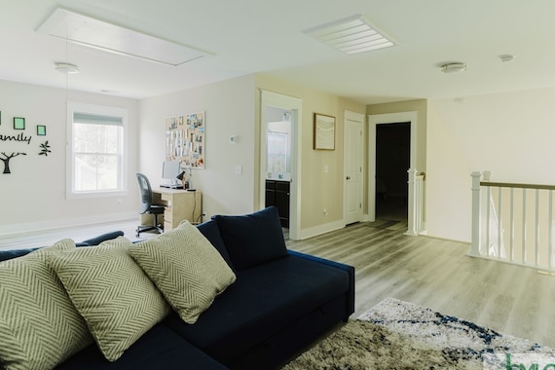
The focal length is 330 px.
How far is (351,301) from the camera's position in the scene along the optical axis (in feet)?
8.26

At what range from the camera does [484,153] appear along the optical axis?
248 inches

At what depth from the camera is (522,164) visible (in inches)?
237

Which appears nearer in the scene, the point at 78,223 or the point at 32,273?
the point at 32,273

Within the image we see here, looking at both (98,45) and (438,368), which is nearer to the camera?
(438,368)

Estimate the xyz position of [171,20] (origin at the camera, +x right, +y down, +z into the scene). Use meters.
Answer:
(-0.89, -1.37, 2.78)

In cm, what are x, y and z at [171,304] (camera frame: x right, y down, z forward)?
(-52, 59, 163)

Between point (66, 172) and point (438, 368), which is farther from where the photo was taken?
point (66, 172)

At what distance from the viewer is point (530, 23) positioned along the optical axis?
2818 mm

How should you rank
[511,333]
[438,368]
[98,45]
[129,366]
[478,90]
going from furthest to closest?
[478,90] → [98,45] → [511,333] → [438,368] → [129,366]

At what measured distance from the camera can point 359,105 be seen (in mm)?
6605

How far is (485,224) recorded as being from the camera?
5097mm

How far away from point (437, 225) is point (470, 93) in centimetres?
244

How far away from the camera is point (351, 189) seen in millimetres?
6496

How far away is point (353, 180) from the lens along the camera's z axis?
6.55 meters

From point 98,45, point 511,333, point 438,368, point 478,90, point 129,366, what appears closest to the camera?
point 129,366

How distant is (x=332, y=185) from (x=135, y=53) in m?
3.73

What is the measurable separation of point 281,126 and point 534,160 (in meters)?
4.44

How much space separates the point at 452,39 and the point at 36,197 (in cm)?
640

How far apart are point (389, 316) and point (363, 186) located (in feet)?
14.4

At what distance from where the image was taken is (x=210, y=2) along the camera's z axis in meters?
2.46

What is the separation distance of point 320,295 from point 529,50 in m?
3.40

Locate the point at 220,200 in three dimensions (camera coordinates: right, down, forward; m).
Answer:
(-0.87, 0.23, 5.06)
